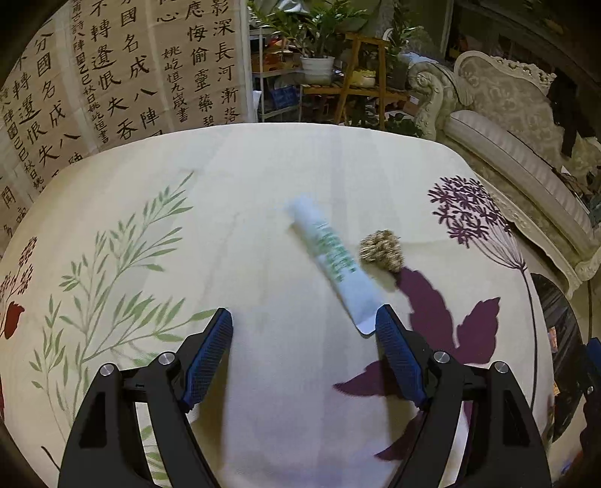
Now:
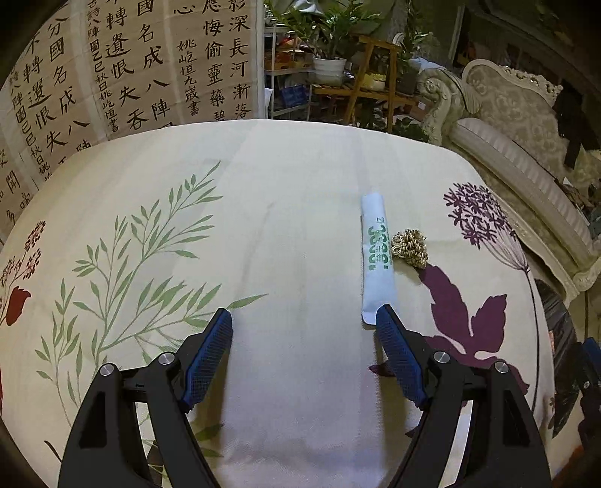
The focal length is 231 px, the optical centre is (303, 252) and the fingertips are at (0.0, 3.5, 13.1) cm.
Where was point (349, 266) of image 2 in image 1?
[319, 273]
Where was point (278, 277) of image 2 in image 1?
[242, 289]
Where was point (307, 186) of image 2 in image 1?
[278, 190]
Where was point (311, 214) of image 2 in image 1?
[280, 220]
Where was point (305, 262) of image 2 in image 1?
[272, 271]
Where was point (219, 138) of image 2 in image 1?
[194, 147]
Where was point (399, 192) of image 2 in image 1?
[378, 190]
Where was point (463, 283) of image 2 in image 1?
[448, 288]
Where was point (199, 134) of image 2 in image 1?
[175, 144]
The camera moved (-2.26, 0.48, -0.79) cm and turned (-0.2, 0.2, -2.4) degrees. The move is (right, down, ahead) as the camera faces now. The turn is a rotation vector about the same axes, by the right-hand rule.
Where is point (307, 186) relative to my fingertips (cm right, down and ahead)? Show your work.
Same point in image 1: (278, 190)
Lens distortion: small
Corrected for the turn = (278, 190) rotated by (0.2, -0.2, 2.4) degrees = (280, 188)
Shift in x = 280 - 307 = -27 px
Pixels from centre = 280 - 303 = -23 px
Depth = (focal length * move right - pixels from centre * move ahead) / shift = (231 * (-2.26) - (-23) * (-0.79)) / (-27) = (-522.06 - 18.17) / (-27) = -540.23 / (-27) = 20.0 cm
Right of the camera ≈ 0.4 cm
Down from the camera ≈ -5.9 cm
From the fingertips = (right, down, depth) - fingertips = (0.4, -5.9, 20.0) - (0.0, 3.5, 13.1) = (0.4, -9.4, 6.9) cm
Is that point where the fingertips would close? no
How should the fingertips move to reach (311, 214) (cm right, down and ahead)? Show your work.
Same point in image 1: (280, 220)
Lens distortion: small
Corrected for the turn = (280, 220) rotated by (0.2, -0.2, 2.4) degrees = (281, 218)
Shift in x = 281 - 311 = -30 px
Pixels from centre = 281 - 303 = -22 px
Depth = (focal length * move right - pixels from centre * move ahead) / shift = (231 * (-2.26) - (-22) * (-0.79)) / (-30) = (-522.06 - 17.38) / (-30) = -539.44 / (-30) = 18.0 cm
Right of the camera = (x - centre x) * depth / focal length = (311 - 303) * 18.0 / 231 = 0.6 cm
Down from the camera = (y - centre y) * depth / focal length = (214 - 252) * 18.0 / 231 = -3.0 cm
From the fingertips = (right, down, depth) - fingertips = (0.6, -3.0, 18.0) - (0.0, 3.5, 13.1) = (0.6, -6.5, 4.9) cm
Is that point where the fingertips would close? no
